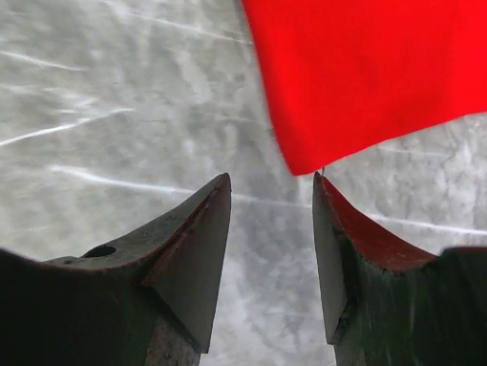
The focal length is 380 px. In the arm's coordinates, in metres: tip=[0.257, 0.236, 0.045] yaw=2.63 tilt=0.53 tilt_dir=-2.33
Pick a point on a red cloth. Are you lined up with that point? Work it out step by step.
Red cloth: pixel (400, 22)
Spot straight below the gripper: (262, 148)
Gap right in the picture ~ 0.063 m
Gap up in the picture ~ 0.059 m
Picture right, in the arm's axes = (cos(yaw), sin(yaw)) = (cos(2.63), sin(2.63)) = (-0.872, 0.490)
Picture up, in the arm's axes = (-sin(yaw), cos(yaw)) = (-0.490, -0.872)
Move = gap right * picture right + gap up * picture up = 0.063 * (-0.872, 0.490) + 0.059 * (-0.490, -0.872) = (-0.084, -0.021) m
Target = tip + move = (0.257, 0.236) + (-0.084, -0.021) = (0.173, 0.215) m
Length of the move = sqrt((-0.084)**2 + (-0.021)**2) = 0.087 m
Lined up (within 0.02 m)? 0.087 >= 0.02, so no
